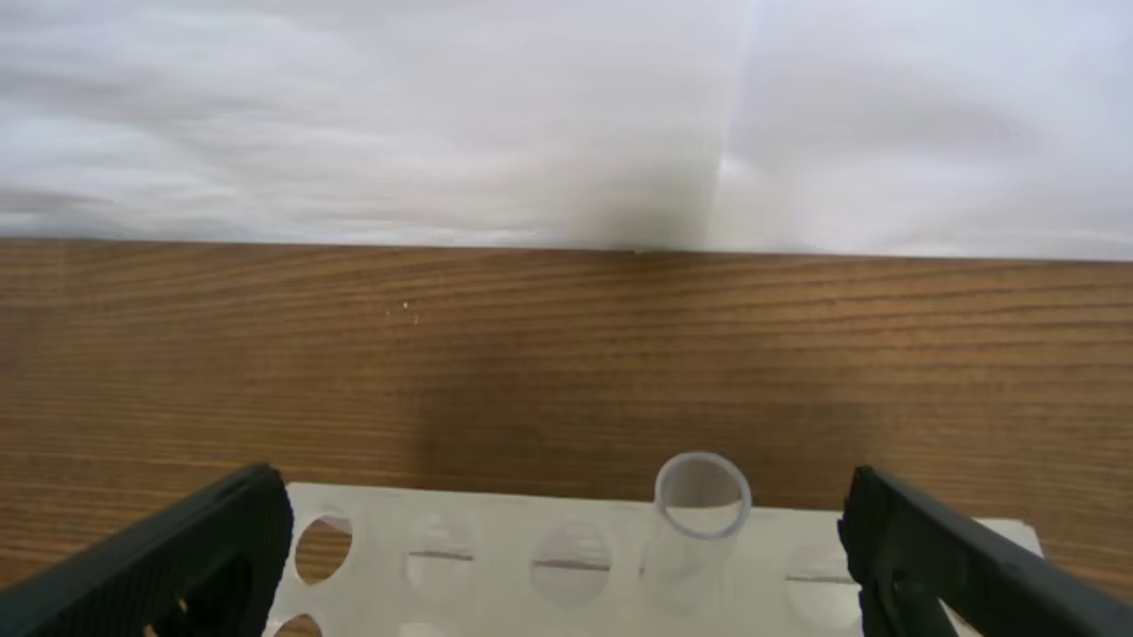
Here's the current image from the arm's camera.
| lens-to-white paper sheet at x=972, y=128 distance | 22 centimeters |
